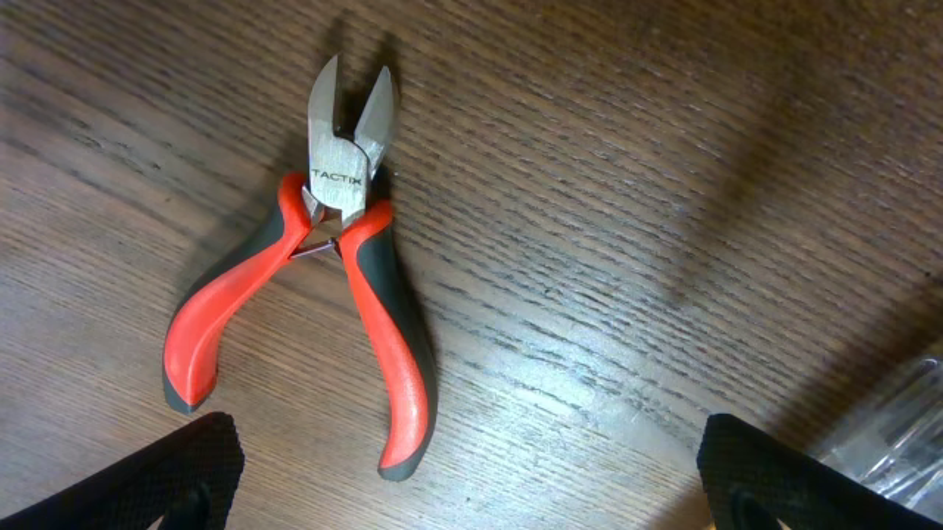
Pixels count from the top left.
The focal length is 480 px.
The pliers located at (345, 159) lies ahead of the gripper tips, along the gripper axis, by 23 mm.
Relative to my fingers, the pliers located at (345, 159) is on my left.
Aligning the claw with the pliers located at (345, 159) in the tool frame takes 24 mm left and 50 mm up.
